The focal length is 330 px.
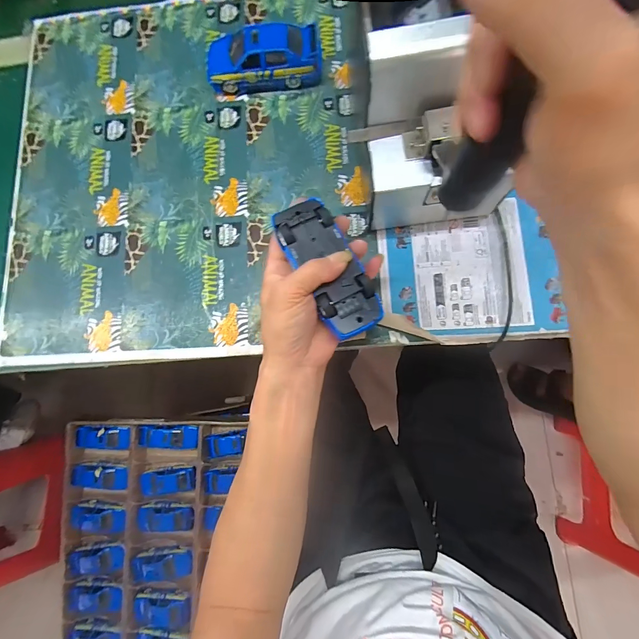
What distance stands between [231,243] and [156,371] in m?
0.949

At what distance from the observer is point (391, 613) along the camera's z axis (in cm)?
31.5

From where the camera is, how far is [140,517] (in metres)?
0.713

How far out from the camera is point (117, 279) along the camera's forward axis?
1.225ft

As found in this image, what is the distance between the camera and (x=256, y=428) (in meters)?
0.299

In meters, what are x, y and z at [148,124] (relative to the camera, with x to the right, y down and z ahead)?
(-0.206, -0.234, 0.402)

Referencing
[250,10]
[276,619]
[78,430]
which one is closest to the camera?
[276,619]

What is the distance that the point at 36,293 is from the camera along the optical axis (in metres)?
0.384

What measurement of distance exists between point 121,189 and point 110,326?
0.161 m

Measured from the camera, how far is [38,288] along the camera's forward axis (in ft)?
1.264

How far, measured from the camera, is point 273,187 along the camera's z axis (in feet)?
1.223

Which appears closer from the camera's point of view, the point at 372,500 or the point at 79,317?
the point at 79,317

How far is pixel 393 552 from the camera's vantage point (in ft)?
1.298

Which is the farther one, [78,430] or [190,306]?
[78,430]

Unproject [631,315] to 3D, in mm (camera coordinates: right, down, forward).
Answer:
(161, -2, 172)

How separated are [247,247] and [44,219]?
0.247 m

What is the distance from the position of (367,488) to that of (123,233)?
1.459ft

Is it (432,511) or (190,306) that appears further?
(432,511)

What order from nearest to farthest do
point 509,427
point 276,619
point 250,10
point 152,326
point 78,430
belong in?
point 276,619 → point 152,326 → point 250,10 → point 509,427 → point 78,430

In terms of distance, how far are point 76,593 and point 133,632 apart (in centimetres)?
15.9

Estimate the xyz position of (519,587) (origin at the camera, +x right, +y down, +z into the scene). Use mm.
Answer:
(220, 296, 369)

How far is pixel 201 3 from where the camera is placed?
0.423 meters

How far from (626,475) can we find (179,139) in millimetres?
522
